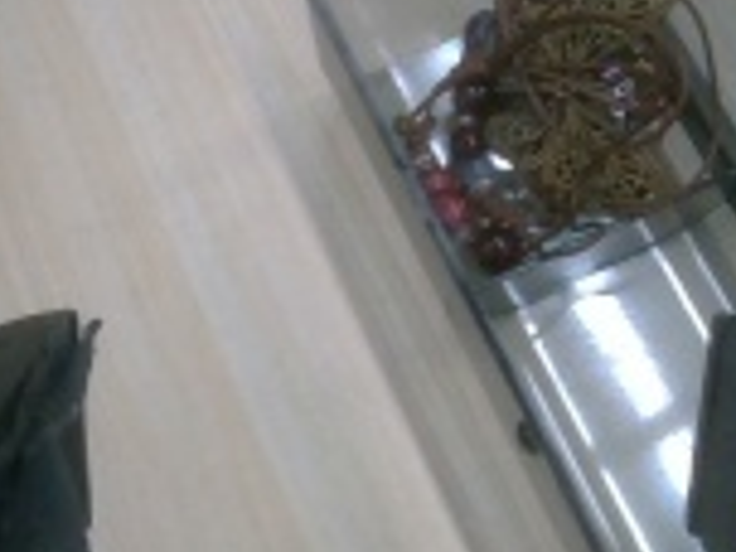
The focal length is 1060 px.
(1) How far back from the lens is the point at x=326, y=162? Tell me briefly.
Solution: Somewhere near 22.7 centimetres.
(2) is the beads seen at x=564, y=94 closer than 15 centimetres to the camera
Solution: no
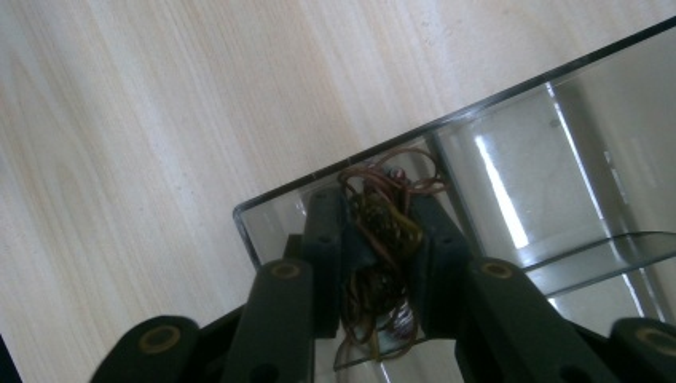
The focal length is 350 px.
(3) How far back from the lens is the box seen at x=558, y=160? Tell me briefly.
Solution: Somewhere near 12.7 centimetres.
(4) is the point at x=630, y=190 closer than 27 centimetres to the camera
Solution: yes
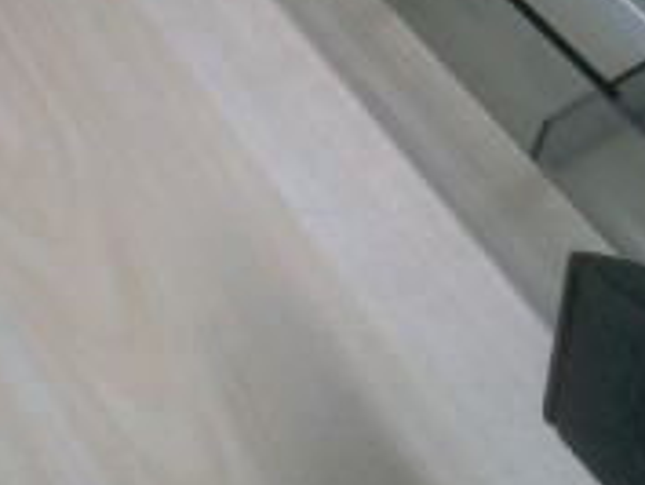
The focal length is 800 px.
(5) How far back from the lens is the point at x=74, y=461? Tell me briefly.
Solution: Somewhere near 15.6 centimetres.
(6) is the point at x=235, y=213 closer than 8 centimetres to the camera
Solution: no
